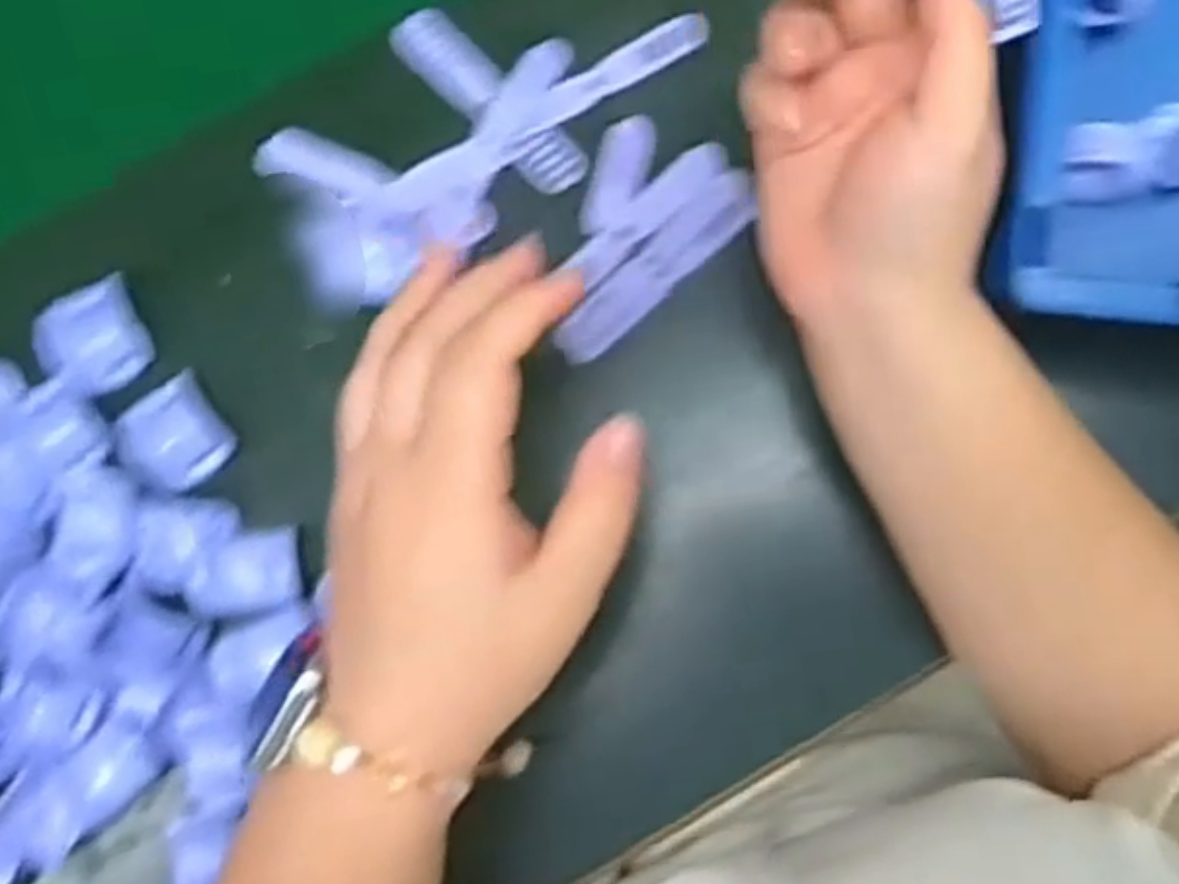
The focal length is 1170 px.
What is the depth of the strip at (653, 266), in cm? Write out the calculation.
Edges: (557, 347), (747, 178)
Physical size ≈ 10.1 cm
Size in pixels = √((747 - 557)² + (347 - 178)²) = 254 px
Depth = focal length · physical size / size in pixels = 1170 · 10.1 / 254 = 46.5 cm
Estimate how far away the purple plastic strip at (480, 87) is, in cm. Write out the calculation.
Edges: (403, 18), (574, 186)
Physical size ≈ 9.6 cm
Size in pixels = √((574 - 403)² + (186 - 18)²) = 240 px
Depth = focal length · physical size / size in pixels = 1170 · 9.6 / 240 = 46.8 cm
